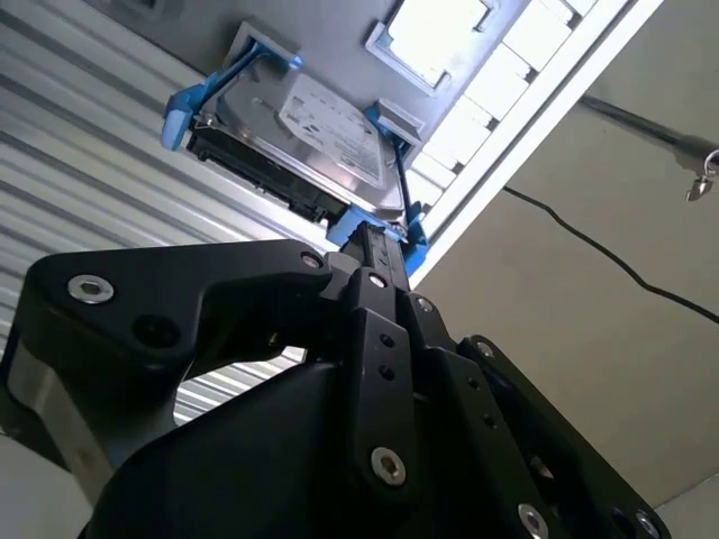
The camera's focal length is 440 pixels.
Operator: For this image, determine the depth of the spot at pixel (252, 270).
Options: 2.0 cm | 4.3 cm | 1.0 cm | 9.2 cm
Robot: 9.2 cm
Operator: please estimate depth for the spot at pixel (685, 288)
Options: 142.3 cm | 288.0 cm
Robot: 142.3 cm
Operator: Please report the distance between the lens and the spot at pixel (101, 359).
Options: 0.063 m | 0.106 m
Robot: 0.063 m
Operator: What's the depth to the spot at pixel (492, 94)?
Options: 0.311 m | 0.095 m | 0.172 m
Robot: 0.311 m
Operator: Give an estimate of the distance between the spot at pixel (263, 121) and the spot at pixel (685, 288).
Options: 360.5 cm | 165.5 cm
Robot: 165.5 cm
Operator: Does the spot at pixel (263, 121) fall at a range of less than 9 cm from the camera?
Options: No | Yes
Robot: No
